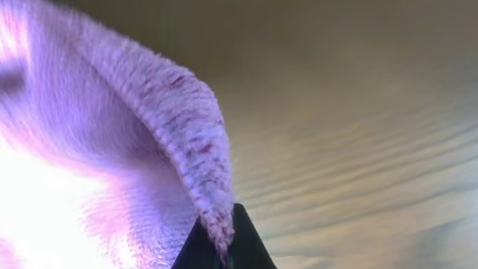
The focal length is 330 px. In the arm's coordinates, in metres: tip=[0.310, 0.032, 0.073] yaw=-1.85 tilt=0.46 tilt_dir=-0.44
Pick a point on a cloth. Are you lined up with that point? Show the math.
Cloth: pixel (65, 149)
Spot straight below the gripper: (206, 175)
Gap right in the picture ≈ -0.075 m
Gap up in the picture ≈ 0.015 m
Picture right, in the arm's axes = (cos(yaw), sin(yaw)) = (cos(-1.85), sin(-1.85)) = (-0.276, -0.961)
Picture up, in the arm's axes = (-sin(yaw), cos(yaw)) = (0.961, -0.276)
Move = gap right × picture right + gap up × picture up = -0.075 × (-0.276, -0.961) + 0.015 × (0.961, -0.276) = (0.035, 0.068) m
Target = tip + move = (0.310, 0.032) + (0.035, 0.068) = (0.345, 0.100) m
Length of the move = √(0.035² + 0.068²) = 0.076 m
Lined up (within 0.02 m)? 0.076 ≥ 0.02, so no
